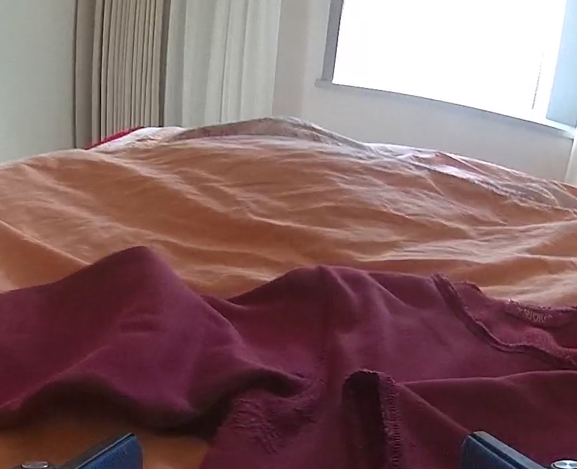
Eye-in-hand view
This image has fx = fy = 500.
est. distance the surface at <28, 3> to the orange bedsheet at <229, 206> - 220 centimeters
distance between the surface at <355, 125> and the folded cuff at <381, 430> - 250 centimeters
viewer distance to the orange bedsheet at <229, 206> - 48 centimeters
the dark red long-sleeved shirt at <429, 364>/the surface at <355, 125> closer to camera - The dark red long-sleeved shirt at <429, 364>
